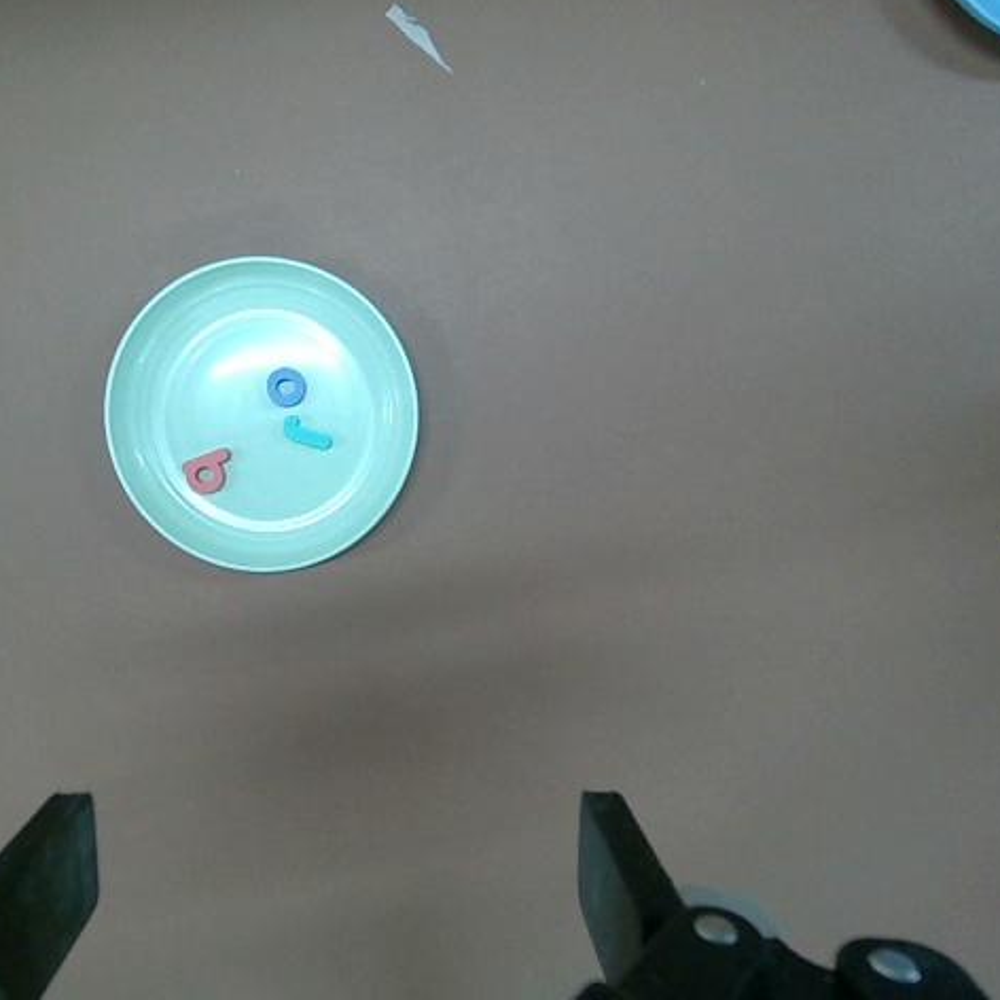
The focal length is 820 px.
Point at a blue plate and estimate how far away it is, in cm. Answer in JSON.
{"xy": [261, 405], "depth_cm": 53.5}
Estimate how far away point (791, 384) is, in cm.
54.5
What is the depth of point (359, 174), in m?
0.528
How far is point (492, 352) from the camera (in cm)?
54.1
